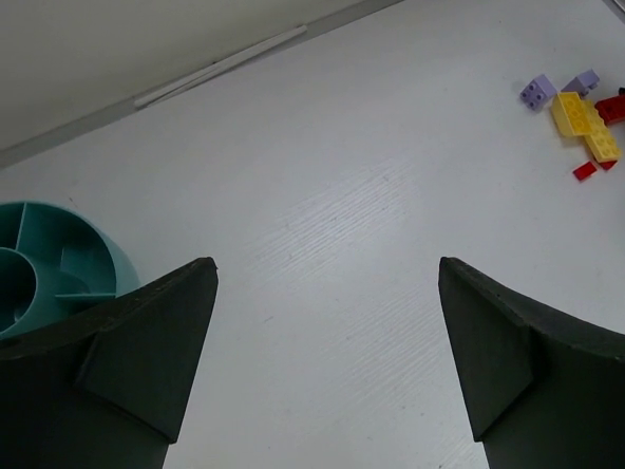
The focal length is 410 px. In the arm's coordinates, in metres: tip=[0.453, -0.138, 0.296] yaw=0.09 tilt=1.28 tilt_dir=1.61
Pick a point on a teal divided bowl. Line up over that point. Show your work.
Teal divided bowl: at (64, 246)
Spot straight below the gripper: (290, 343)
Gap right in the picture ≈ -0.209 m
Gap up in the picture ≈ 0.078 m
Picture right, in the arm's axes = (cos(yaw), sin(yaw)) = (cos(0.09), sin(0.09)) = (0.996, 0.090)
Picture up, in the arm's axes = (-sin(yaw), cos(yaw)) = (-0.090, 0.996)
Move = gap right · picture right + gap up · picture up = -0.209 · (0.996, 0.090) + 0.078 · (-0.090, 0.996) = (-0.215, 0.059) m
New position = tip + move = (0.453, -0.138) + (-0.215, 0.059) = (0.238, -0.079) m
Length of the move = √((-0.215)² + 0.059²) = 0.223 m
Lined up before the move (within 0.02 m)? 0.223 ≥ 0.02, so no
